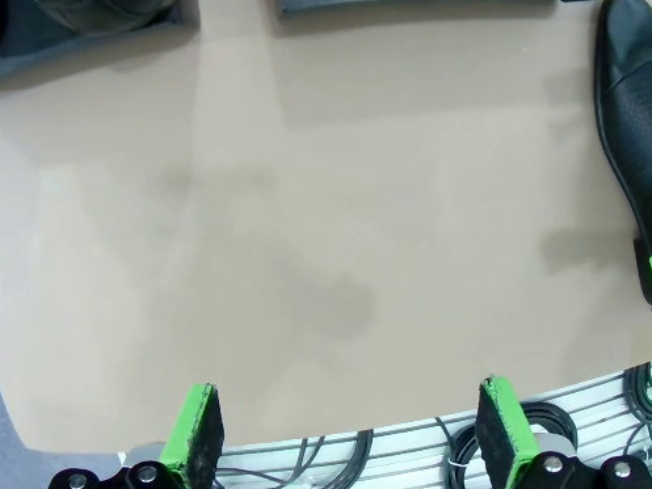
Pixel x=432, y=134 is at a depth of 33.0cm.
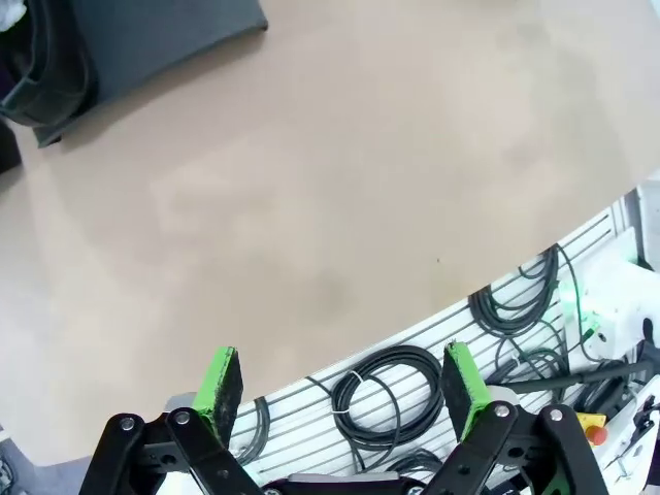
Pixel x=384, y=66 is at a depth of 32.3cm.
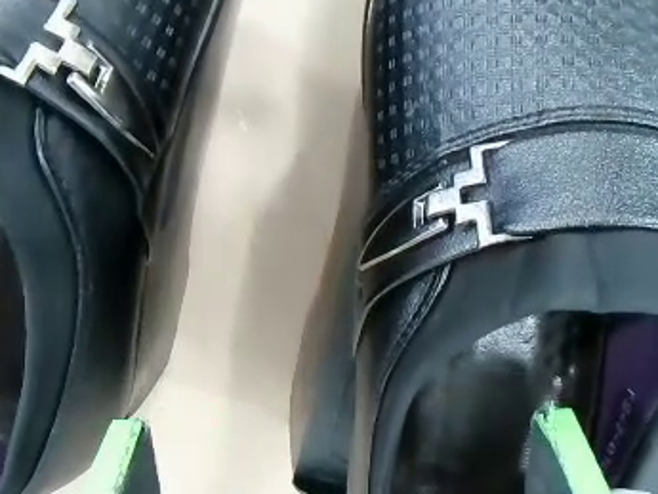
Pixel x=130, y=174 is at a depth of 15.5cm.
